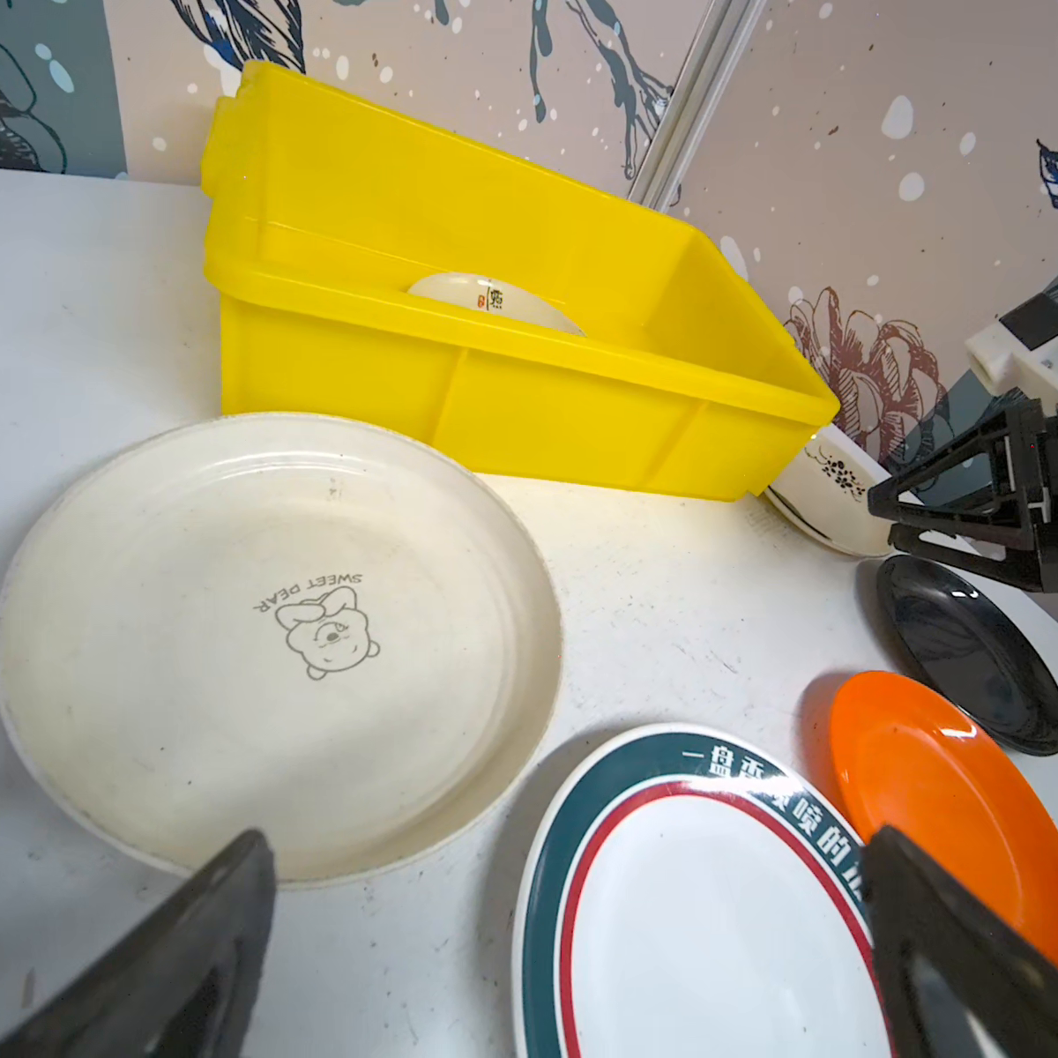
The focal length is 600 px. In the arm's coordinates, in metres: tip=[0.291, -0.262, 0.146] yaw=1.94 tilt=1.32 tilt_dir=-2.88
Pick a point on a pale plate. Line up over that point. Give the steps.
Pale plate: pixel (278, 629)
Spot straight below the gripper: (387, 1036)
Offset right in the image: about -0.071 m
Offset up in the image: about 0.120 m
Image right, in the arm's axes = (cos(yaw), sin(yaw)) = (cos(1.94), sin(1.94)) = (-0.361, 0.933)
Image up, in the arm's axes = (-sin(yaw), cos(yaw)) = (-0.933, -0.361)
Move = offset right * image right + offset up * image up = -0.071 * (-0.361, 0.933) + 0.120 * (-0.933, -0.361) = (-0.086, -0.110) m
Goal = tip + move = (0.291, -0.262) + (-0.086, -0.110) = (0.205, -0.372) m
Distance to move = sqrt((-0.086)^2 + (-0.110)^2) = 0.140 m
Lined up before the move (within 0.02 m)? 0.140 >= 0.02, so no
